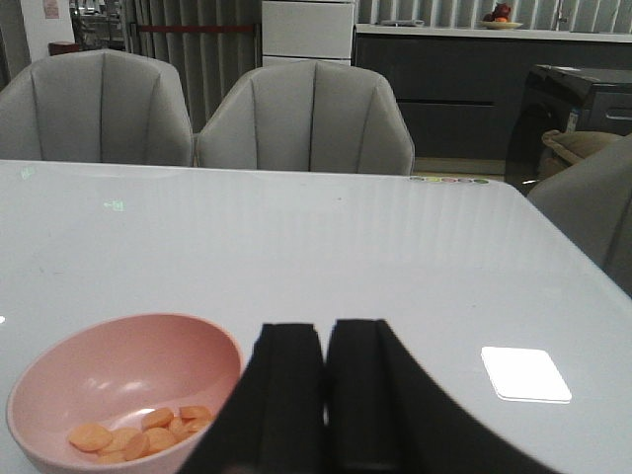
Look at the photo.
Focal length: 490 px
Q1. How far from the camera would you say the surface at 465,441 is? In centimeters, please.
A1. 7.0 centimeters

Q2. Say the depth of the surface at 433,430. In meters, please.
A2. 0.073 meters

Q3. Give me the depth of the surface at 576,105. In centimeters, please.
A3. 164.3 centimeters

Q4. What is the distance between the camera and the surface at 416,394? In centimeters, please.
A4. 8.3 centimeters

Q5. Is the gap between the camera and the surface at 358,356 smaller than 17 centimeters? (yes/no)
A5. Yes

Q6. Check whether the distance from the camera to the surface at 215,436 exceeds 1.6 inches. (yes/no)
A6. Yes

